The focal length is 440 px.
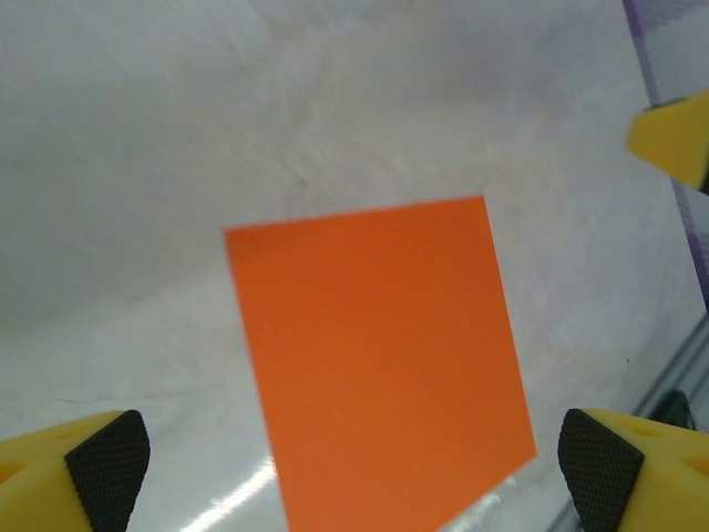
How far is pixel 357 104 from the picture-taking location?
0.251m

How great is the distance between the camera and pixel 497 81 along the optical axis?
330mm

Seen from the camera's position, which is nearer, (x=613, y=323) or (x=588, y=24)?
(x=613, y=323)

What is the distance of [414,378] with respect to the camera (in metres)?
0.253

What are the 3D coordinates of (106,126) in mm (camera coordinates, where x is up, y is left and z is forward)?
(57, 98, 176)

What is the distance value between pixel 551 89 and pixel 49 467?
42.2 cm

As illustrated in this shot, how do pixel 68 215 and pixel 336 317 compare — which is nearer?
pixel 68 215

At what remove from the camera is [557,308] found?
1.122 ft

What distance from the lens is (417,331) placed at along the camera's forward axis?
0.844 ft

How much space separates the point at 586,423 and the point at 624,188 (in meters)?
0.432

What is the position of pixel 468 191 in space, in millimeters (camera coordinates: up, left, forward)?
(52, -82, 297)

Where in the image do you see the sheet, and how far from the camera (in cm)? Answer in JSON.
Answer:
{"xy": [377, 355], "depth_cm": 24.0}

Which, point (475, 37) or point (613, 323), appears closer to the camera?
point (475, 37)

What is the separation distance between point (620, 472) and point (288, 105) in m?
0.208

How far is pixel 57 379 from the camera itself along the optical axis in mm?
158

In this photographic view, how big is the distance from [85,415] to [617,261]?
1.423 ft

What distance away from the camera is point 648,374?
41.8cm

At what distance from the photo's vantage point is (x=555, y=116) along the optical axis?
1.220ft
